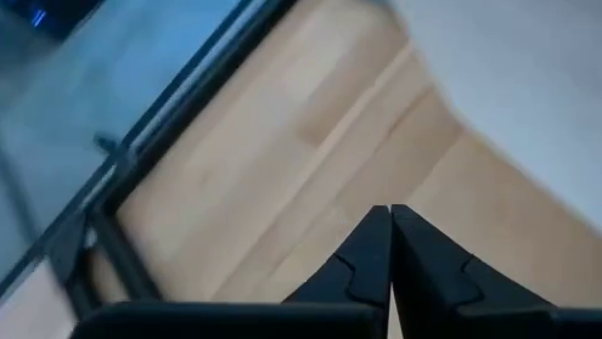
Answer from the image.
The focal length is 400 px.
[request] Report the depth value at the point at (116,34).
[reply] 2397 millimetres
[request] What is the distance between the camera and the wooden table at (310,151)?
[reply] 351 millimetres
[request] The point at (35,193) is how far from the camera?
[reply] 2210 millimetres
